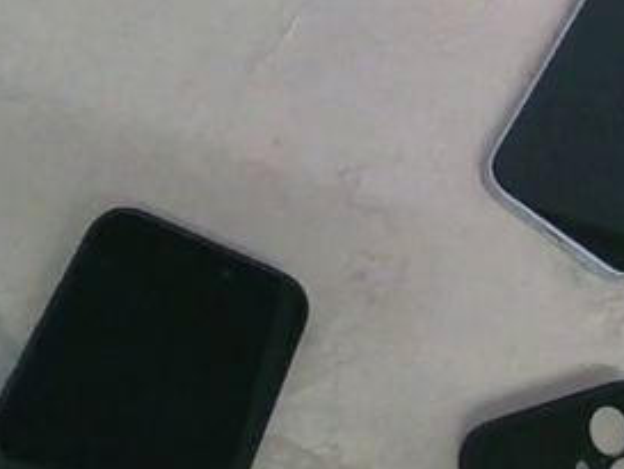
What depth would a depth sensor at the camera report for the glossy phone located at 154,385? 10.4 inches
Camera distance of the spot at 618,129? 13.3 inches
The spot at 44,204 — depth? 11.0 inches
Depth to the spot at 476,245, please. 12.4 inches
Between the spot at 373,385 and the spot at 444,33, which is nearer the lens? the spot at 373,385
